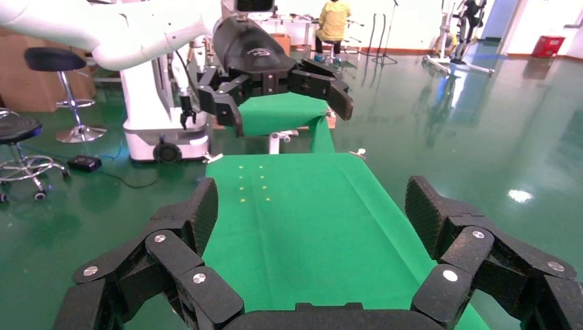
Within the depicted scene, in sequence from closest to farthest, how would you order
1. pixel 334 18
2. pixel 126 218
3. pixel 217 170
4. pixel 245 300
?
pixel 245 300 → pixel 217 170 → pixel 126 218 → pixel 334 18

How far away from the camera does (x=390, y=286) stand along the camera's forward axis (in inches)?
25.58

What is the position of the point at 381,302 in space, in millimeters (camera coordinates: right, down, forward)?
(181, 277, 617)

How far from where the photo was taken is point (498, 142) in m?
2.68

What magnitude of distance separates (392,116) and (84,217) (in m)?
2.78

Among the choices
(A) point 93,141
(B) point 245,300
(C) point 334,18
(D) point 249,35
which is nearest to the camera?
(D) point 249,35

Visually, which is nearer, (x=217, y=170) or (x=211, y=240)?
(x=211, y=240)

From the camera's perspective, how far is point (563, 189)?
208.1 cm

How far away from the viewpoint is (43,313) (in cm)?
119.2

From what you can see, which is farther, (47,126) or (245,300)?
(47,126)

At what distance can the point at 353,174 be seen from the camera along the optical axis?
3.434ft

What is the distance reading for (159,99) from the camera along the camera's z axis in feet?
6.32

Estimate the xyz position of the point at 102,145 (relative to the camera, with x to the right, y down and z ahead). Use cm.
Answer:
(-150.1, -18.1, 234.3)

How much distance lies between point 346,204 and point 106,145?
2.20m

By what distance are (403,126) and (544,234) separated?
1.49m

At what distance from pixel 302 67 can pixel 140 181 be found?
6.314 feet

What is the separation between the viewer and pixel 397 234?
31.02 inches

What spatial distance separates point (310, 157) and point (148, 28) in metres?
0.73

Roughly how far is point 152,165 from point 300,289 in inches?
71.34

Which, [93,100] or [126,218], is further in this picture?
[93,100]

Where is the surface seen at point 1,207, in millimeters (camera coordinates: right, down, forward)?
(-1693, 229, 1722)

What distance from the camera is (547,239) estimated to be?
167.4 centimetres

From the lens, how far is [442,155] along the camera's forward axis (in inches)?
97.62
